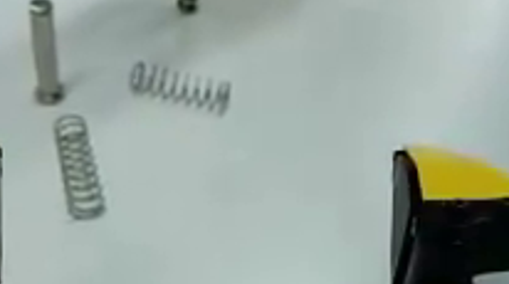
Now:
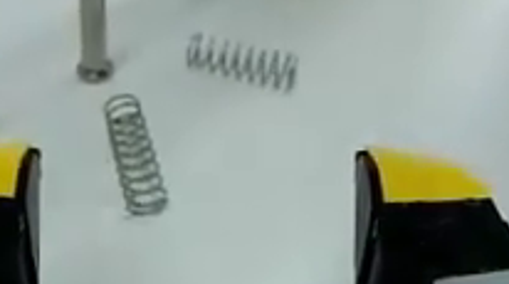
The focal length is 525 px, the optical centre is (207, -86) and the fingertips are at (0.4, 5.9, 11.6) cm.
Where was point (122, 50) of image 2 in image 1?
[73, 76]
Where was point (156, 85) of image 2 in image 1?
[102, 107]
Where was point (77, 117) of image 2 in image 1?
[32, 134]
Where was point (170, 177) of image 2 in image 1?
[109, 188]
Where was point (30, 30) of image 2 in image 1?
out of view
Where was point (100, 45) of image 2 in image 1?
[52, 72]
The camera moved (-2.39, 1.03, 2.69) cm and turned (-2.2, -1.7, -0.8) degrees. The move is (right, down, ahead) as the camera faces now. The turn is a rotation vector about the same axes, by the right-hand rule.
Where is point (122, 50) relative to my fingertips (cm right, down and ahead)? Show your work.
Match in image 1: (73, 76)
Lens distortion: too large to triangulate
Depth by eye ≈ 25.2 cm
Right of the camera ≈ -4.2 cm
Down from the camera ≈ 6.8 cm
From the fingertips = (right, down, depth) − fingertips = (-4.2, 6.8, 25.2) − (0.4, 5.9, 11.6) = (-4.6, 0.9, 13.6) cm
Between the fingers? no
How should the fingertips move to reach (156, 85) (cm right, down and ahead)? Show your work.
Match in image 1: (102, 107)
Lens distortion: too large to triangulate
Depth by eye ≈ 23.2 cm
Right of the camera ≈ -2.3 cm
Down from the camera ≈ 7.9 cm
From the fingertips = (right, down, depth) − fingertips = (-2.3, 7.9, 23.2) − (0.4, 5.9, 11.6) = (-2.7, 2.0, 11.6) cm
Between the fingers? no
